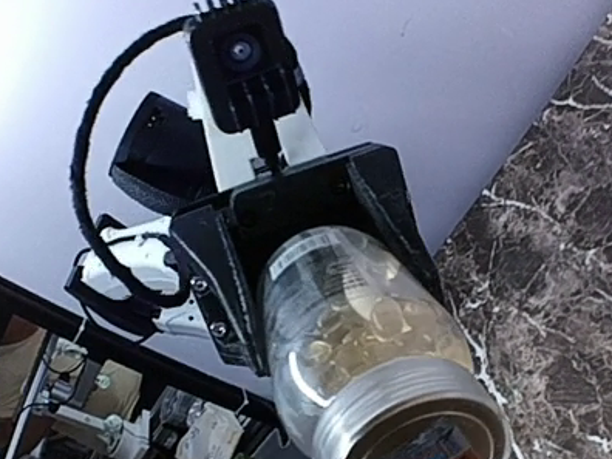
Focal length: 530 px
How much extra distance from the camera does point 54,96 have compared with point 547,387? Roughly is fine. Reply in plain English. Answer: Just about 14 centimetres.
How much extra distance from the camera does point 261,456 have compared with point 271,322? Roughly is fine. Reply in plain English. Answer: Just about 68 centimetres.
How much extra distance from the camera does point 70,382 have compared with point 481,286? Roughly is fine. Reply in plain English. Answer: Just about 24 centimetres.
